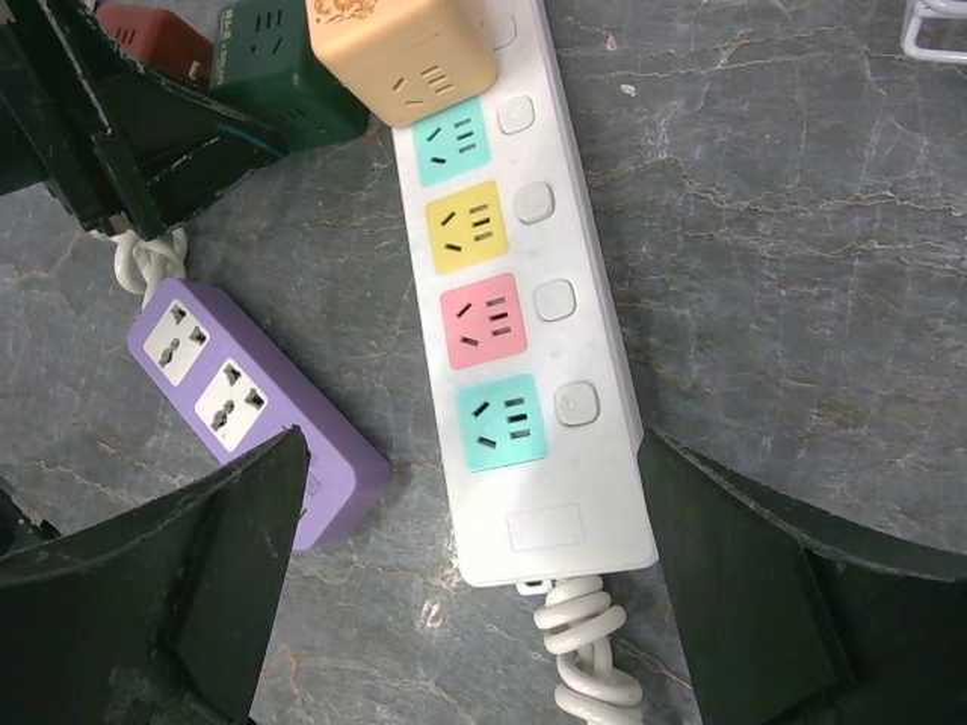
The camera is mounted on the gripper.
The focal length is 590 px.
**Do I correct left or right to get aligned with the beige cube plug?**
left

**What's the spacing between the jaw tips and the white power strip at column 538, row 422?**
around 81mm

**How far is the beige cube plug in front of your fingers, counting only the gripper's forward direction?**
around 153mm

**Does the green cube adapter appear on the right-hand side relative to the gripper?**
nope

